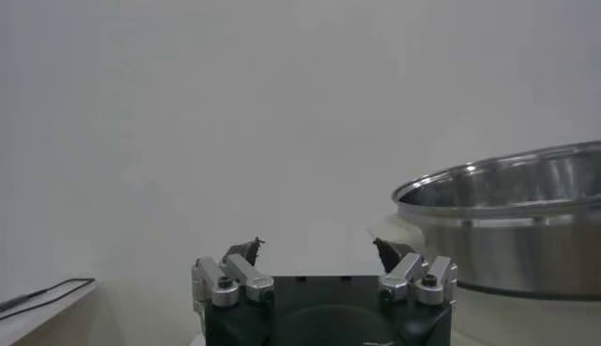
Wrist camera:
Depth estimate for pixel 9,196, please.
57.2 cm
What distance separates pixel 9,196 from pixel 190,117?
36.4 cm
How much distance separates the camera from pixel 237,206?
61.9 cm
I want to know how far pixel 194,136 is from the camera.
59.2 cm
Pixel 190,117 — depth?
58.7 cm
